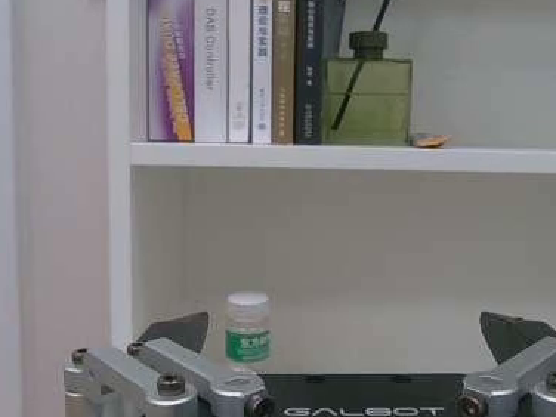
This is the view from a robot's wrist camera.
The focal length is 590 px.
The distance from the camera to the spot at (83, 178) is 0.751 m.
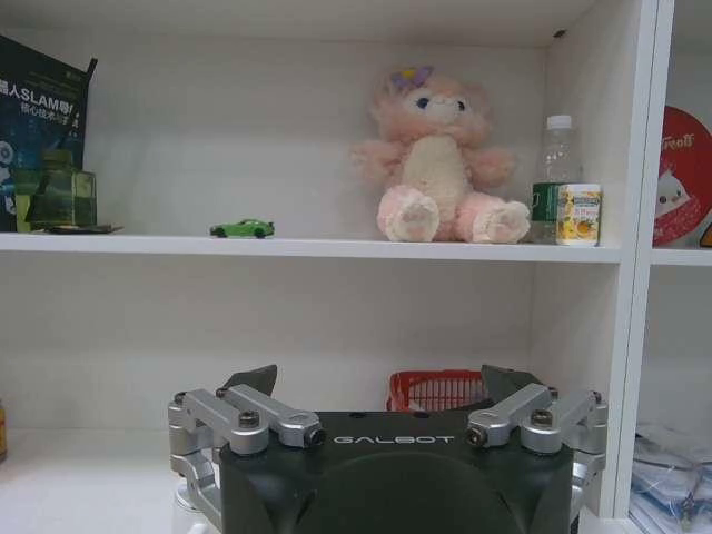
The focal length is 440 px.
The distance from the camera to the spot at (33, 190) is 0.607 m.
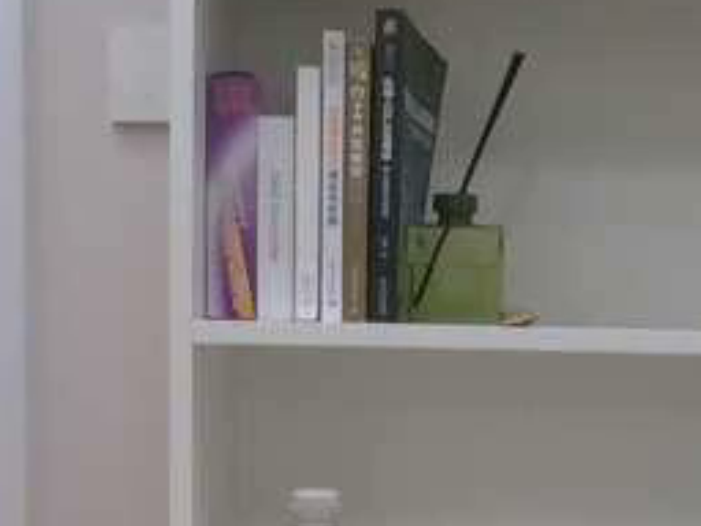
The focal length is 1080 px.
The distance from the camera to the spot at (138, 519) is 1.110 m.
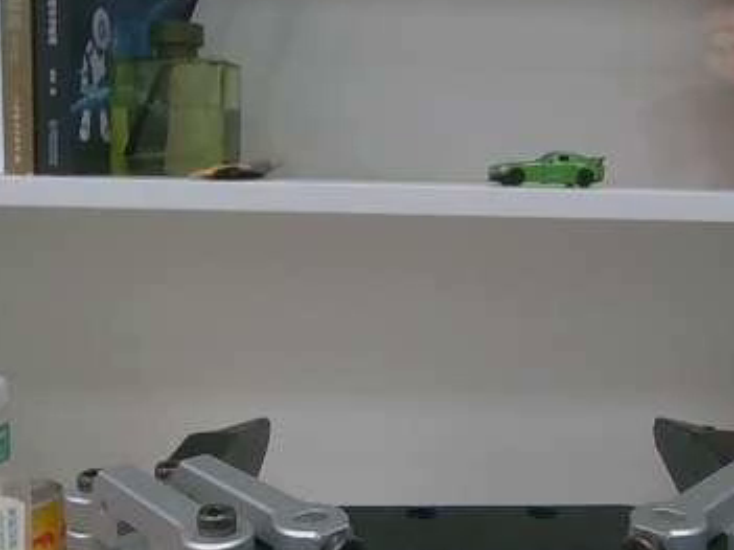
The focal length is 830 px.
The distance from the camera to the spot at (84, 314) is 0.780 m.
